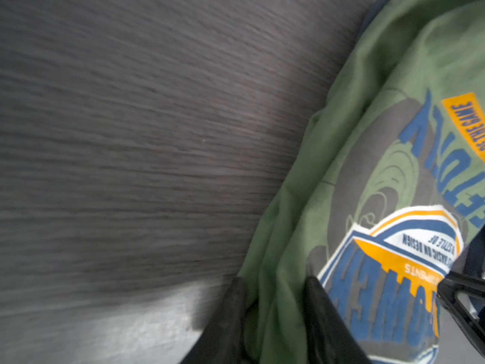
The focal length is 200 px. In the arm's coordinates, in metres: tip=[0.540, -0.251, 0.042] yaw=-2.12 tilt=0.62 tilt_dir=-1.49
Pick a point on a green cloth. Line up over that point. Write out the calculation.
Green cloth: pixel (416, 133)
Spot straight below the gripper: (268, 293)
Offset right in the image ≈ 0.075 m
Offset up in the image ≈ 0.069 m
Image right, in the arm's axes = (cos(yaw), sin(yaw)) = (cos(-2.12), sin(-2.12)) = (-0.522, -0.853)
Image up, in the arm's axes = (-sin(yaw), cos(yaw)) = (0.853, -0.522)
Move = offset right × image right + offset up × image up = 0.075 × (-0.522, -0.853) + 0.069 × (0.853, -0.522) = (0.020, -0.100) m
Goal = tip + move = (0.540, -0.251) + (0.020, -0.100) = (0.560, -0.351) m
Length of the move = √(0.020² + (-0.100)²) = 0.102 m
Already lined up (within 0.02 m)? 0.102 ≥ 0.02, so no
